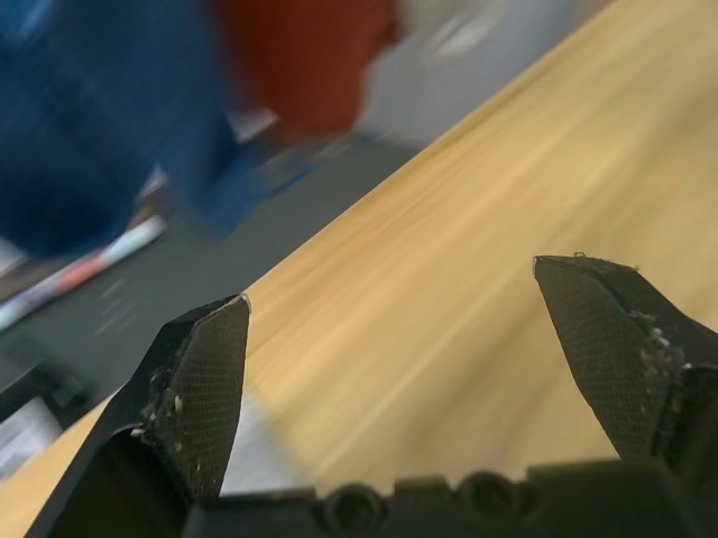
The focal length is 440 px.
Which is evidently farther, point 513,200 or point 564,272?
point 513,200

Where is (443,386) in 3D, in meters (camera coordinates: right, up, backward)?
(0.043, -0.058, -0.223)

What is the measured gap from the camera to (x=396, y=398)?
0.713ft

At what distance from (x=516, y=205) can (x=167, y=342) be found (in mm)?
260

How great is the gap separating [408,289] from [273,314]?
77 millimetres

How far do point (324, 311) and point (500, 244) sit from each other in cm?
11.6

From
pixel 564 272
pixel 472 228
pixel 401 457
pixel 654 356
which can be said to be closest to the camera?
pixel 654 356

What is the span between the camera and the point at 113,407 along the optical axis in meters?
0.063

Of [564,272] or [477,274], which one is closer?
[564,272]

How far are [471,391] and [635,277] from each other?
6.08 inches

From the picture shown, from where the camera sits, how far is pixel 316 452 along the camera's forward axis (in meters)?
0.198

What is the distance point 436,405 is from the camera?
0.714ft

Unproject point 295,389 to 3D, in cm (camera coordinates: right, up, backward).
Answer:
(-3.0, -5.8, -21.6)

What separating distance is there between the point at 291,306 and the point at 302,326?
0.045ft

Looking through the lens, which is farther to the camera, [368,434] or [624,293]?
[368,434]

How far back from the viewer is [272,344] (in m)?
0.231

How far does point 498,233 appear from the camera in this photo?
0.910 feet

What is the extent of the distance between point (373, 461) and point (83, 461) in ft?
0.531

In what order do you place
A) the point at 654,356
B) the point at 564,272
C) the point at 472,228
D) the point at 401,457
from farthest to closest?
the point at 472,228 > the point at 401,457 > the point at 564,272 > the point at 654,356

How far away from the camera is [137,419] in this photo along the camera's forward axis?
6.0 centimetres

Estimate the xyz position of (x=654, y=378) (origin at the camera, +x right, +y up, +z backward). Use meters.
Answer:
(0.044, -0.016, -0.065)

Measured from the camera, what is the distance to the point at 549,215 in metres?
0.286

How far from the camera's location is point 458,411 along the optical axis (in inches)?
8.53
